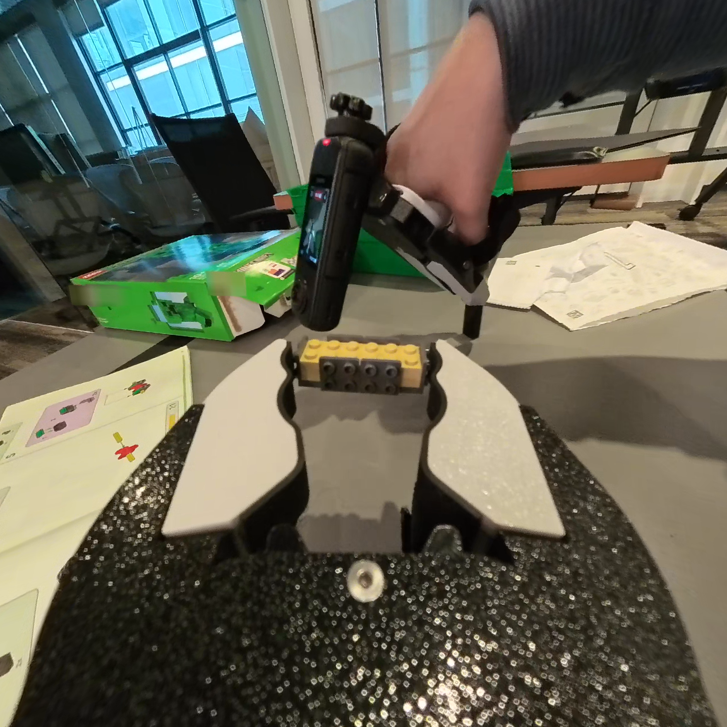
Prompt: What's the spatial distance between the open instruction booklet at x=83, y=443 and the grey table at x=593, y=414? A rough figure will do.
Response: roughly 403 mm

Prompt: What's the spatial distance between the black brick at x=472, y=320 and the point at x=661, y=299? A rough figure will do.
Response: roughly 187 mm

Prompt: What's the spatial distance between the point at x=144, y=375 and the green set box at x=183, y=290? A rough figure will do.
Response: roughly 103 mm

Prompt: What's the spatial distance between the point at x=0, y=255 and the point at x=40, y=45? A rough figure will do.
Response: roughly 3459 mm

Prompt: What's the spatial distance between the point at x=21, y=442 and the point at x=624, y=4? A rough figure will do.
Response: roughly 492 mm

